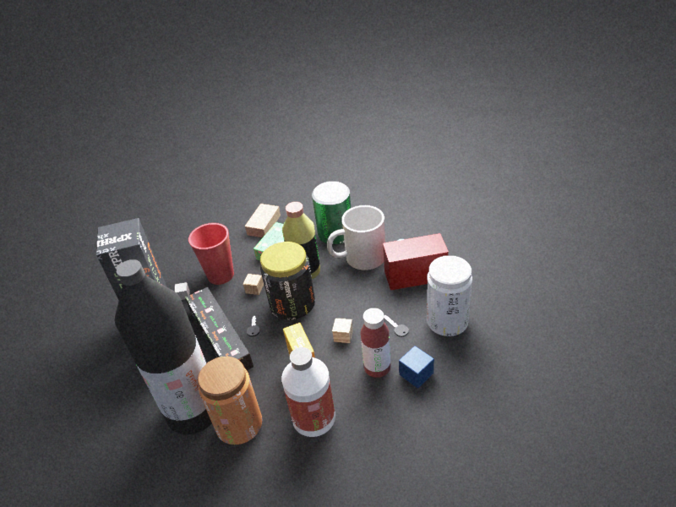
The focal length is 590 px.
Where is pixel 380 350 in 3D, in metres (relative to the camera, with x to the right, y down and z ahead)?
(0.065, 0.148, 0.896)

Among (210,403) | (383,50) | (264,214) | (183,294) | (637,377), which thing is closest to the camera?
(210,403)

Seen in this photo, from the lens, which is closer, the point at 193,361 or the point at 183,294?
the point at 193,361

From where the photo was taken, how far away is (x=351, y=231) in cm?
107.2

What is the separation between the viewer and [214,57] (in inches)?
76.59

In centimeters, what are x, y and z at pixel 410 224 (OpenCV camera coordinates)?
(15.0, -6.1, 121.7)

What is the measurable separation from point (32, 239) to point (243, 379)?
2.497 feet

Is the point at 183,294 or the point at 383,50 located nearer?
the point at 183,294

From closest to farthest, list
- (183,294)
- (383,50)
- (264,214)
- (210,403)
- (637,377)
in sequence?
1. (210,403)
2. (637,377)
3. (183,294)
4. (264,214)
5. (383,50)

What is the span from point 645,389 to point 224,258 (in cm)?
73.4

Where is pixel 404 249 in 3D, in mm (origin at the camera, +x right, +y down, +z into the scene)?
(119, -7, 1054)

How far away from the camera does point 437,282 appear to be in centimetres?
91.5

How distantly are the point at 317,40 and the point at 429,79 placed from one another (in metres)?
0.490

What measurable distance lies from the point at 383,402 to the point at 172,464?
0.326 m

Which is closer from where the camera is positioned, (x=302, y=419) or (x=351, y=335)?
(x=302, y=419)

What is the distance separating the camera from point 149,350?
758mm

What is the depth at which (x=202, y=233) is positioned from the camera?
3.656 ft

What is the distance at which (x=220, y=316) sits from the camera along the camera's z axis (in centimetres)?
102.0

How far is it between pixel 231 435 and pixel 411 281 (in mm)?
425

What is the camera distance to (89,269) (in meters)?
1.202

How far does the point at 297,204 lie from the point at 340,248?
0.578ft

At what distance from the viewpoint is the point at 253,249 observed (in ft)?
3.945

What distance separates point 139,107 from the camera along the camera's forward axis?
172.4 centimetres
